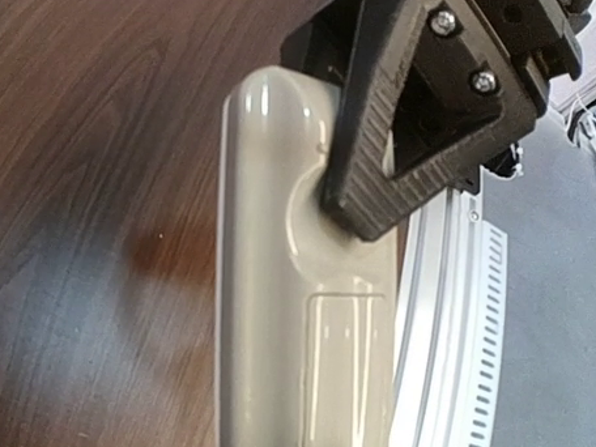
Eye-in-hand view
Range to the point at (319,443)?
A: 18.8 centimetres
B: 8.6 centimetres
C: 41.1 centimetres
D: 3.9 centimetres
B
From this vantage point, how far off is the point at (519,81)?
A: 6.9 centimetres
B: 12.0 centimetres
B
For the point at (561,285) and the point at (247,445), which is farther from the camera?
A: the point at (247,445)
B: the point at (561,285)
B
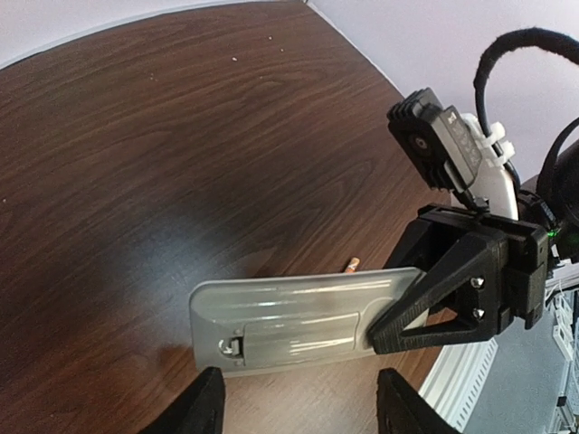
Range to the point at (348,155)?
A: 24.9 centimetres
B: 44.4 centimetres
B
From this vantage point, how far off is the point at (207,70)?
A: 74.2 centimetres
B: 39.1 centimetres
B
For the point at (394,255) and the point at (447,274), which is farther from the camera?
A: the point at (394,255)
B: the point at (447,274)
A
